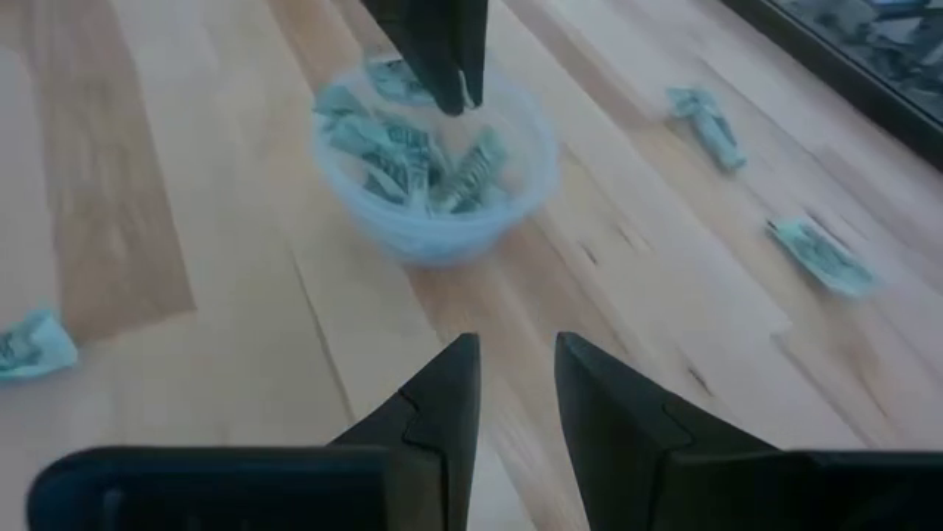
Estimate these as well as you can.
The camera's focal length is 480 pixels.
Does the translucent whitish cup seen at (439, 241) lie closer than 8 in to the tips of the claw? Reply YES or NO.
YES
